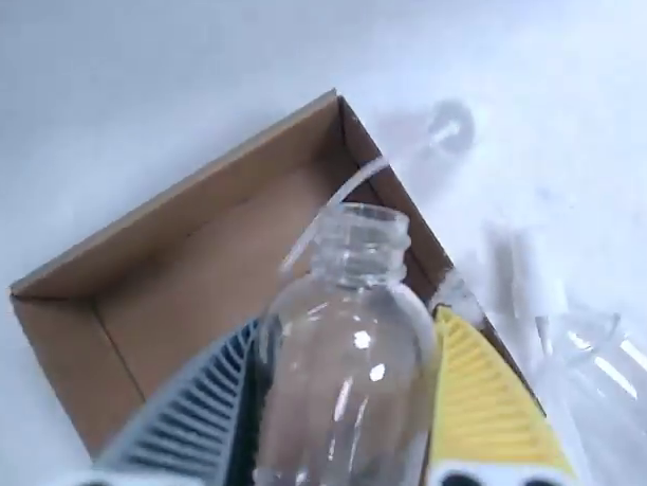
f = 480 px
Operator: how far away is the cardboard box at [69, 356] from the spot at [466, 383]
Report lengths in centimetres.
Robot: Just about 17.3 centimetres.
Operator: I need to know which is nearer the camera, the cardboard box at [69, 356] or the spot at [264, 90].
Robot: Pretty sure it's the cardboard box at [69, 356].
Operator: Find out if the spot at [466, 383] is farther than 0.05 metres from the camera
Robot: yes
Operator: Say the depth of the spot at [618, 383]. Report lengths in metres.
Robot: The depth is 0.229 metres.
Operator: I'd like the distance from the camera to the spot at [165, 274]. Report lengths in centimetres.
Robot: The camera is 24.4 centimetres from the spot at [165, 274].
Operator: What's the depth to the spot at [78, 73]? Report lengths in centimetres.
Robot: Looks like 26.2 centimetres.
